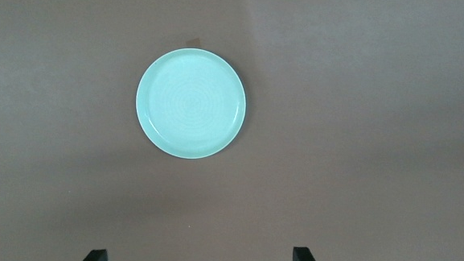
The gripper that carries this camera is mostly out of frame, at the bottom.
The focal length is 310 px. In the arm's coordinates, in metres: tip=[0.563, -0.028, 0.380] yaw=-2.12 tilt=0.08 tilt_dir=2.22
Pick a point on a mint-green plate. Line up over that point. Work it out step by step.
Mint-green plate: pixel (190, 100)
Spot straight below the gripper: (222, 136)
Gap right in the picture ≈ -0.056 m
Gap up in the picture ≈ 0.063 m
Picture right, in the arm's axes = (cos(yaw), sin(yaw)) = (cos(-2.12), sin(-2.12)) = (-0.522, -0.853)
Picture up, in the arm's axes = (-sin(yaw), cos(yaw)) = (0.853, -0.522)
Move = gap right · picture right + gap up · picture up = -0.056 · (-0.522, -0.853) + 0.063 · (0.853, -0.522) = (0.083, 0.015) m
Goal = tip + move = (0.563, -0.028) + (0.083, 0.015) = (0.646, -0.013) m
Length of the move = √(0.083² + 0.015²) = 0.084 m
Lined up before the move (within 0.02 m)? 0.084 ≥ 0.02, so no
